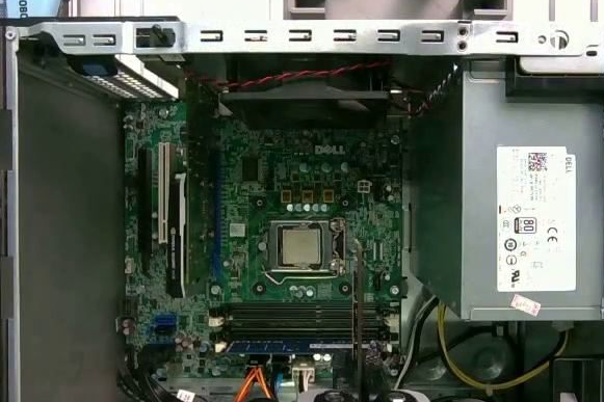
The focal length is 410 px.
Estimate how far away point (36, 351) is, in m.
0.259
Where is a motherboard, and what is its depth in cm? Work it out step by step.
Pixel: (253, 225)
Edges: (126, 232), (402, 236)
Size in the image = √((402 - 126)² + (236 - 232)²) = 276 px
True size ≈ 24.1 cm
Depth = focal length × true size / size in the image = 410 × 24.1 / 276 = 35.8 cm
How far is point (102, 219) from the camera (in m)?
0.331
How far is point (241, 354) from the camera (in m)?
0.345
